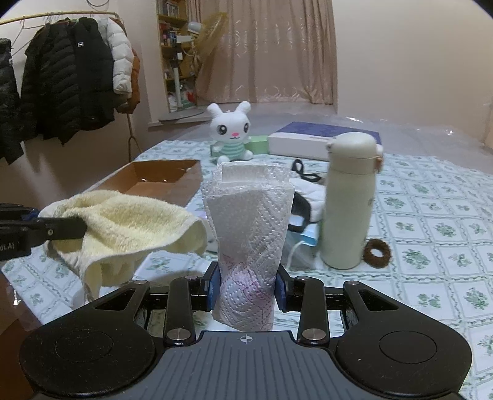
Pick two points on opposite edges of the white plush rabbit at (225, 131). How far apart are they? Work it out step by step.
Actual size ≈ 11.3 cm
Edges: (210, 134), (249, 129)
Apparent size = √((249 - 210)² + (134 - 129)²) = 39 px
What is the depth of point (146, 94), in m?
1.59
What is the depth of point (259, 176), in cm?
11.6
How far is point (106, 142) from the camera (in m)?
1.44
